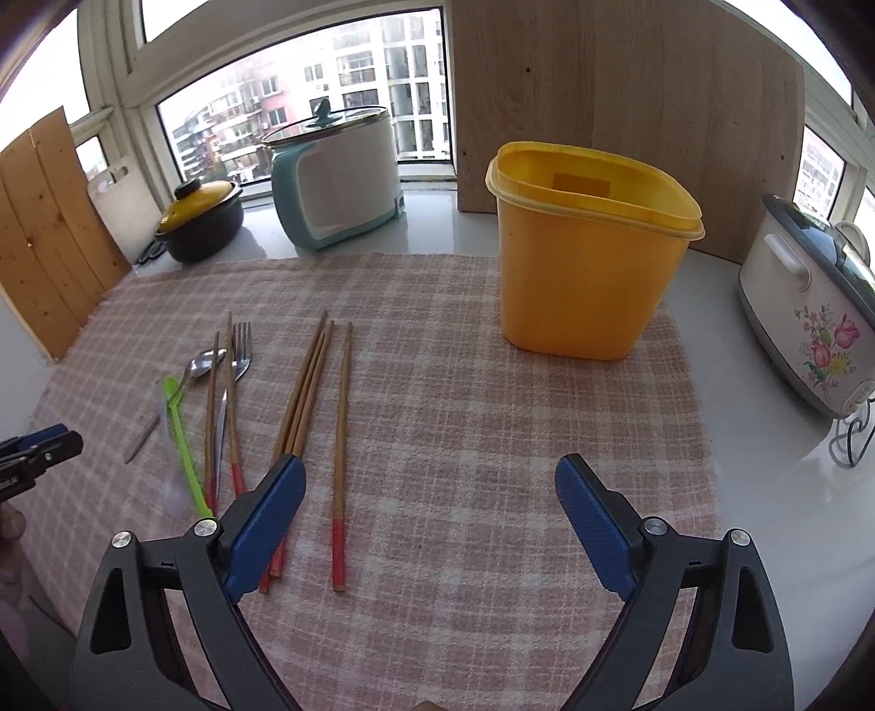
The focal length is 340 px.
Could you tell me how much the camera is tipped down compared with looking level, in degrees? 50°
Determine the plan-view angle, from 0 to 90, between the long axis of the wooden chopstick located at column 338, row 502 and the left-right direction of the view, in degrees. 85°
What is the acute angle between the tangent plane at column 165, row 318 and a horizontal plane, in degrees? 0°
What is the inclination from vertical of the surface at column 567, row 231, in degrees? 7°
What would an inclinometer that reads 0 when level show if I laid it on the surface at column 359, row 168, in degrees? 90°
